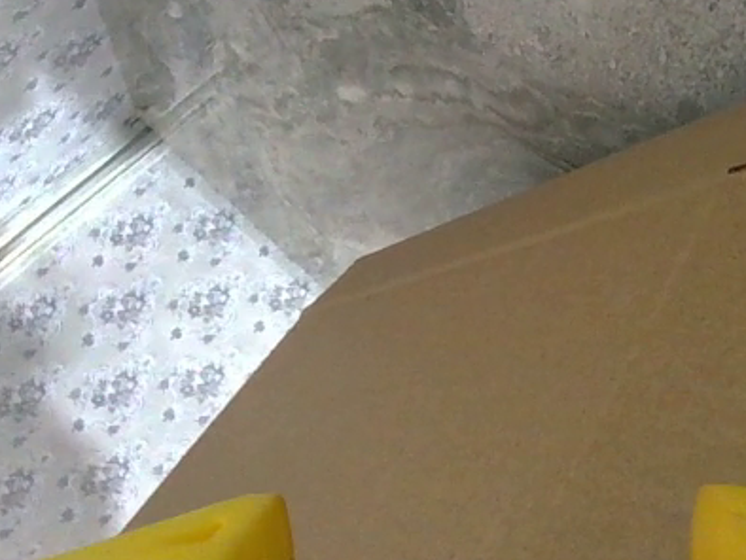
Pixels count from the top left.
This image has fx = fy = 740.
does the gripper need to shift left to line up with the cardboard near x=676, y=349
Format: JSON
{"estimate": false}
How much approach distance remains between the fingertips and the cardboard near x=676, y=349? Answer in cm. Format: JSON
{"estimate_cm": 5.4}
